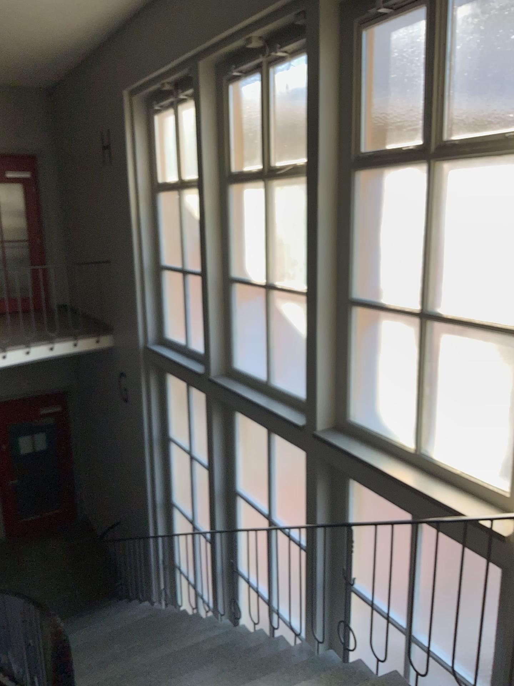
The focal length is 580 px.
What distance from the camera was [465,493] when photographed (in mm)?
3051

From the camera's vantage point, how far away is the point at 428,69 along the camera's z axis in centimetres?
294

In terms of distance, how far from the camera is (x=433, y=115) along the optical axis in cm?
294

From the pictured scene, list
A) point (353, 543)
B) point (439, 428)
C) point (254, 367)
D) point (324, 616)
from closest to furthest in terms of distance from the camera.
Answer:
point (439, 428) < point (353, 543) < point (324, 616) < point (254, 367)

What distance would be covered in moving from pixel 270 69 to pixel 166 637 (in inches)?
181

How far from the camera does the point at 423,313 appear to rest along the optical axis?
10.6ft

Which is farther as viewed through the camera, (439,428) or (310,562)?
(310,562)

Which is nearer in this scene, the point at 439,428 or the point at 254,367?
the point at 439,428

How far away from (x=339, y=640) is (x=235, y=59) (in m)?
4.37

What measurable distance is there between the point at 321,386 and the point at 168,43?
327 centimetres

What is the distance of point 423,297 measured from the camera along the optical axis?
3217mm

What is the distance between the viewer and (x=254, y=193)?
4691 millimetres

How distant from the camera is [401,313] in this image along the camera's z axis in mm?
3379

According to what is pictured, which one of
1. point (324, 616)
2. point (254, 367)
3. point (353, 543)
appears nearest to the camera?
point (353, 543)

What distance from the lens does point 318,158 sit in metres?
3.64

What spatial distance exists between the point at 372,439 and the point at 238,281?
1.88 meters

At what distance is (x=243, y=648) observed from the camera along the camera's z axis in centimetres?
420

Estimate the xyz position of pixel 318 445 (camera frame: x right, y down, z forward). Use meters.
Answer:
(0.42, 0.72, 3.99)

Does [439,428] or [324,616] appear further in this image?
[324,616]

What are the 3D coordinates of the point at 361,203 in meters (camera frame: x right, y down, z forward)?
(0.66, -0.88, 3.72)

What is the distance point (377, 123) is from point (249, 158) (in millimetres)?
1305

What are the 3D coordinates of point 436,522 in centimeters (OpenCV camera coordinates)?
(97, 99, 315)

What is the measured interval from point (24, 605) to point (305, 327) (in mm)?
2833
